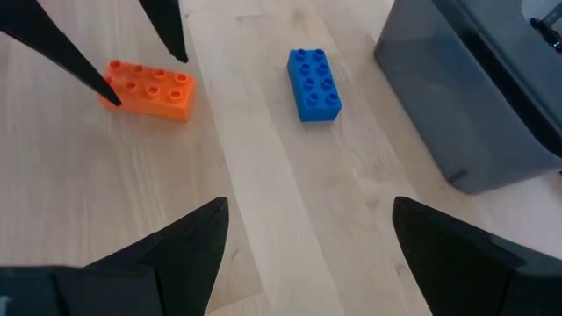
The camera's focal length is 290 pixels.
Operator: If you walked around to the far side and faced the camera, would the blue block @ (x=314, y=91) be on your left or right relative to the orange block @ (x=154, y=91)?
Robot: Left.
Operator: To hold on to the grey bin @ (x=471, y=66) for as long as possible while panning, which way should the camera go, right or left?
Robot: Right.
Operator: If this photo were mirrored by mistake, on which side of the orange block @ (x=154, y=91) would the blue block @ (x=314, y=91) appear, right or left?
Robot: Left.
